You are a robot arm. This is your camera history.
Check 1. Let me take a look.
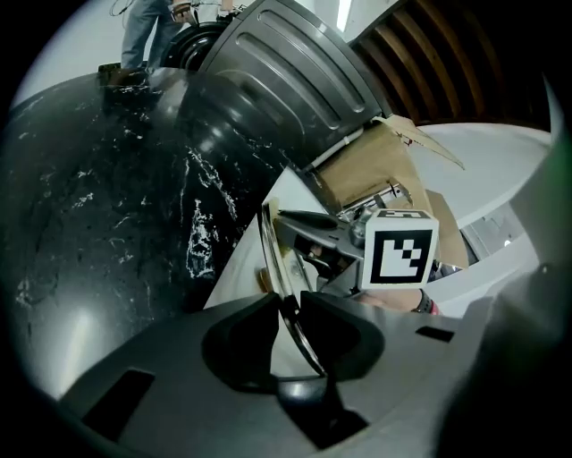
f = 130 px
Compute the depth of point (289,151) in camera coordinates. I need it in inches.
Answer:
10.2 in
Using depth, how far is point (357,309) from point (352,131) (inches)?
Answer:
21.1 in
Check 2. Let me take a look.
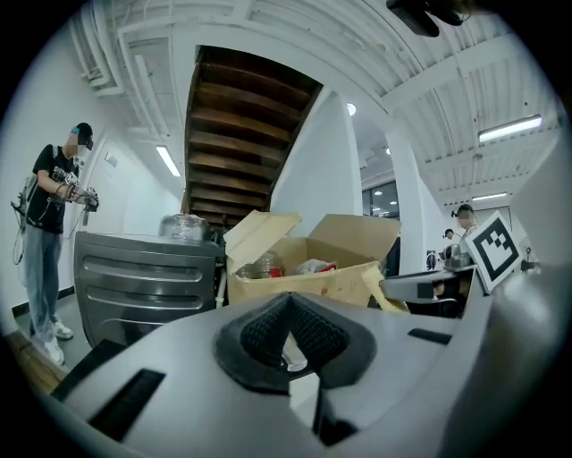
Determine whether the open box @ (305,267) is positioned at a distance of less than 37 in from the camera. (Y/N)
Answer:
Y
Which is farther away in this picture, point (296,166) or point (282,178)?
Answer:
point (282,178)
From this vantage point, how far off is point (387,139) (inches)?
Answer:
49.4 in
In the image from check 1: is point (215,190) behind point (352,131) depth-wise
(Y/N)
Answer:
N
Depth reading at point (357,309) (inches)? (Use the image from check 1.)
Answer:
2.5 in
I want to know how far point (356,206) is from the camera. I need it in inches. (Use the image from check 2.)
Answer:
32.3 in
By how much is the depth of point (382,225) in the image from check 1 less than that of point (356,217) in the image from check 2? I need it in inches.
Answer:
27.2 in
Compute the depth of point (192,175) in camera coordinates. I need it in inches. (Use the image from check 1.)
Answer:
3.4 in
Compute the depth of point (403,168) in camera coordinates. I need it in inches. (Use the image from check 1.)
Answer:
10.6 in
